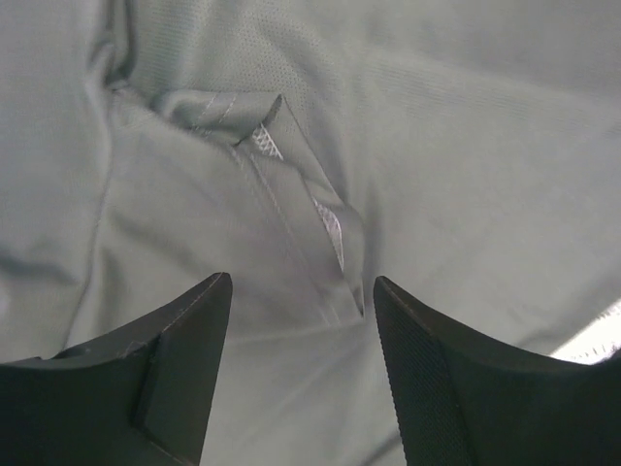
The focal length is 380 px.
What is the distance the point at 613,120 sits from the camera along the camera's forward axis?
0.17m

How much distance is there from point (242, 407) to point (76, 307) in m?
0.10

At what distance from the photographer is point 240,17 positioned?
0.446 feet

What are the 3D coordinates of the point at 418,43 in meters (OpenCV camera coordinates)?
(0.046, -0.076, 0.149)

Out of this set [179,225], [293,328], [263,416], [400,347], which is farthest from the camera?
[263,416]

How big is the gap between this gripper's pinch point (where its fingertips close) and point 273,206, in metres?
0.04

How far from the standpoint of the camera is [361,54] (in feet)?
0.48

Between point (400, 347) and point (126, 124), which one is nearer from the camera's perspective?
point (400, 347)

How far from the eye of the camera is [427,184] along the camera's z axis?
175 millimetres

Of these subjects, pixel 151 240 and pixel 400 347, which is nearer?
pixel 400 347

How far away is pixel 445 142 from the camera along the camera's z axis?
0.17 meters

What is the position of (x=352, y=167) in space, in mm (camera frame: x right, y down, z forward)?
(22, -30, 166)

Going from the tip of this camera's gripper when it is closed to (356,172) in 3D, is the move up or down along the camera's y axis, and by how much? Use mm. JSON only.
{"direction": "up", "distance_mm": 46}

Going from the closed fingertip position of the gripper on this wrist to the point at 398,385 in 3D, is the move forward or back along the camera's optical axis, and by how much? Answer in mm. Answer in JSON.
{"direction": "back", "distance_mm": 42}

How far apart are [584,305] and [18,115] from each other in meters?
0.30

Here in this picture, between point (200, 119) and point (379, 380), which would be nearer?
point (200, 119)

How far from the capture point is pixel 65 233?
16.0 cm

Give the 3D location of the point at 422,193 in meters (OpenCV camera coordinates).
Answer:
(0.056, -0.020, 0.176)

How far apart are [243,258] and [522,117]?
0.14 m

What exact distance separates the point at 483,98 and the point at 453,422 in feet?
0.46

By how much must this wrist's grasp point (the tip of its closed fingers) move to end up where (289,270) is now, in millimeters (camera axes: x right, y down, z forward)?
(-5, -2, 34)

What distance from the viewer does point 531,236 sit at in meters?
0.20

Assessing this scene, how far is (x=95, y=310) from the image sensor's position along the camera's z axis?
0.18 m

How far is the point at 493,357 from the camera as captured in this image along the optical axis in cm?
7.0

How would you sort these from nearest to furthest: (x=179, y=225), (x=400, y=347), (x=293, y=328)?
(x=400, y=347) < (x=179, y=225) < (x=293, y=328)

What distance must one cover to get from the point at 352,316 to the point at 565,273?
12.2cm

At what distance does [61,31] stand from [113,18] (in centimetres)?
1.8
